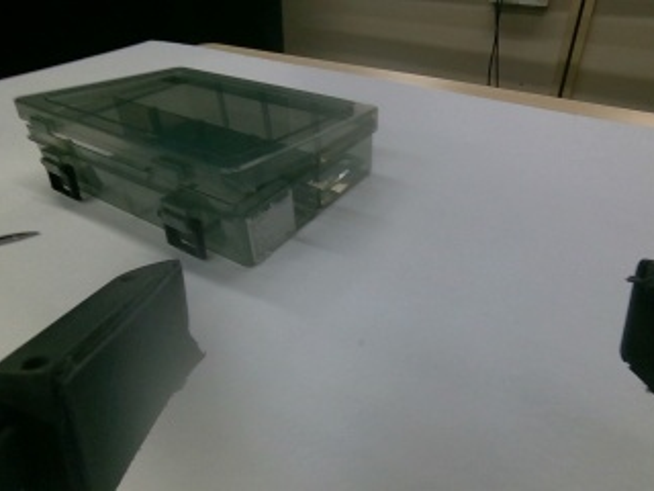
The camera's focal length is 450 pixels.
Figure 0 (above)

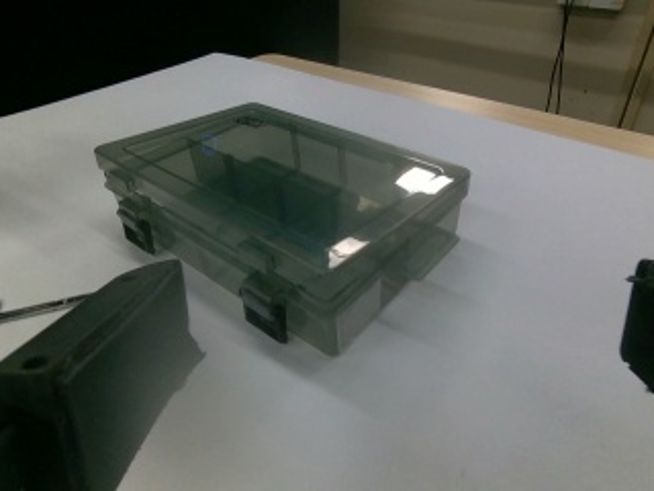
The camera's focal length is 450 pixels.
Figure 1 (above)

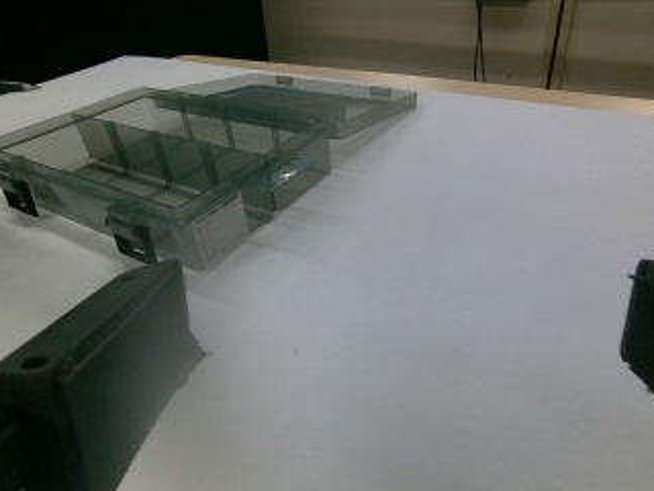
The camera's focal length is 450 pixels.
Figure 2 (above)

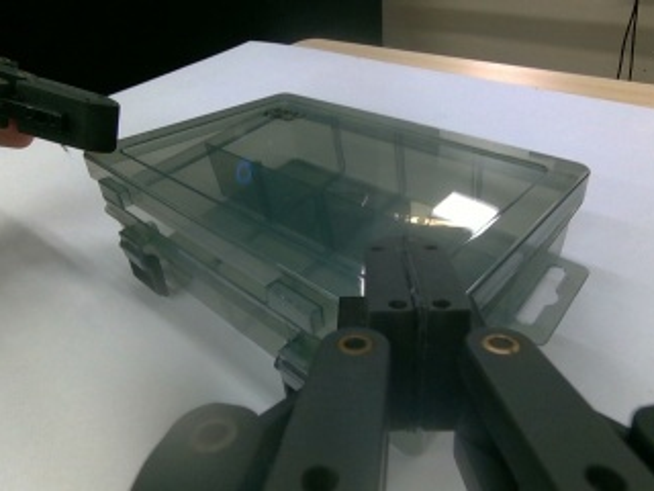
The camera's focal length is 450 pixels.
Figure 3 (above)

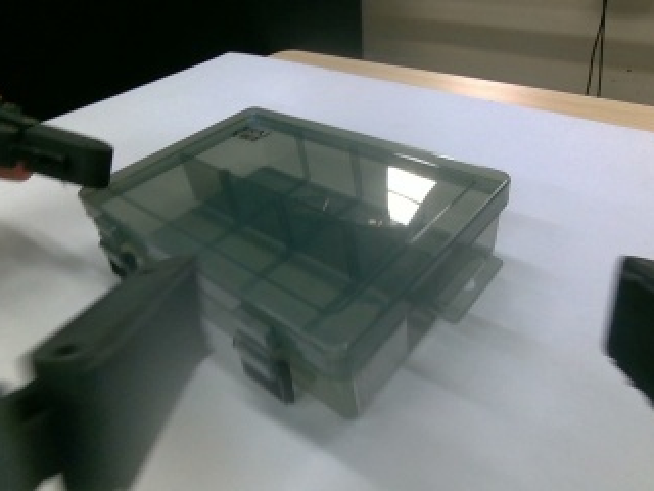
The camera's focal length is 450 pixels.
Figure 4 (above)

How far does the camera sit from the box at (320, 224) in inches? Roughly 8.9 in from the viewpoint.
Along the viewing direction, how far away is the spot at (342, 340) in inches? Somewhere near 6.1 in.
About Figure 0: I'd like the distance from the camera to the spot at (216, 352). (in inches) Depth: 7.8 in.
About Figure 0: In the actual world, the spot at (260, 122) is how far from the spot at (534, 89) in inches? The distance is about 52.4 in.
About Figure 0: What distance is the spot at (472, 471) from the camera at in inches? It's about 5.8 in away.
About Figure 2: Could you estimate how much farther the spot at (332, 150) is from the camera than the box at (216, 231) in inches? My estimate is 4.2 in.
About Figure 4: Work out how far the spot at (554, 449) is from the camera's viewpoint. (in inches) Depth: 6.0 in.
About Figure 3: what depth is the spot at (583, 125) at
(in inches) 11.6 in or so.
